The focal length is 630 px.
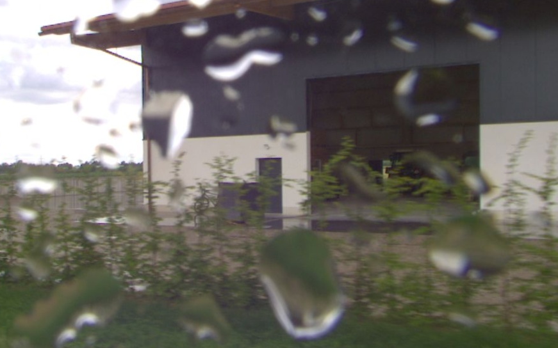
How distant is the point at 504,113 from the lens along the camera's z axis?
22023 millimetres

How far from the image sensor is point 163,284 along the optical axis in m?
8.00

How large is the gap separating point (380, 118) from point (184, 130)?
22192 millimetres

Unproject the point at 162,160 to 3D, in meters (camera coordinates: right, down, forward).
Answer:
(-5.07, -0.57, 26.89)

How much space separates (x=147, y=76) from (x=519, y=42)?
14354 millimetres

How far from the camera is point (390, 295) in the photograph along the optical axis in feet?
22.9

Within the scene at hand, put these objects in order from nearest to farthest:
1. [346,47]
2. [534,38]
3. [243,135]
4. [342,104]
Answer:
[534,38] → [346,47] → [243,135] → [342,104]

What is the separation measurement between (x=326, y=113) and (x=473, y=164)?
559 inches

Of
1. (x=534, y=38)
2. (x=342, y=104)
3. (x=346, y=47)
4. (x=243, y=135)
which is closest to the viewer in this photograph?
(x=534, y=38)

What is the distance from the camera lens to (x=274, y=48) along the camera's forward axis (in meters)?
24.9

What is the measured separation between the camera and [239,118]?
25.5m

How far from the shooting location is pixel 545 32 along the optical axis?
70.7ft

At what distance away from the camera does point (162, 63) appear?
26.8 m

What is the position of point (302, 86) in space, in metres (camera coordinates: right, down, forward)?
(0.82, -3.23, 24.51)

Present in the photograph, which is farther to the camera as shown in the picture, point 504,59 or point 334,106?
point 334,106

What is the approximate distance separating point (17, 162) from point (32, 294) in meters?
2.14

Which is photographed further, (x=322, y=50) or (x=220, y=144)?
(x=220, y=144)

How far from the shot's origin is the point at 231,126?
25.6 metres

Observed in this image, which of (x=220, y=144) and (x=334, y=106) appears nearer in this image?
(x=220, y=144)

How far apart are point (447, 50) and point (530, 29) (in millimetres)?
2456

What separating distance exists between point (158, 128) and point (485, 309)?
19378 millimetres

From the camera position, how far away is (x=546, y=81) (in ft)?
70.8

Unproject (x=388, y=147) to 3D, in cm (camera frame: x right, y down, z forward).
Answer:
(731, -178, 4516)
